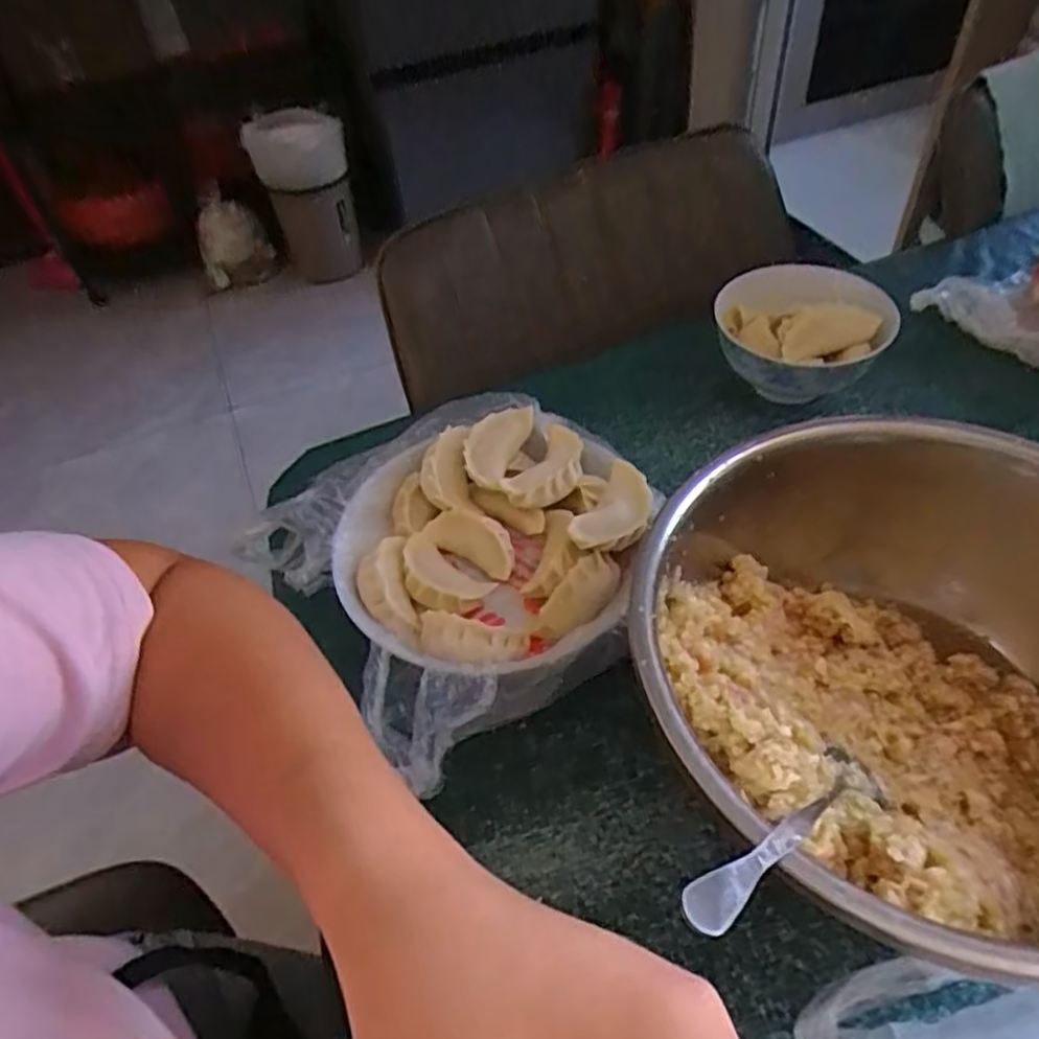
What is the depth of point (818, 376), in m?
0.525
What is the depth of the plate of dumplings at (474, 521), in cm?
46.6
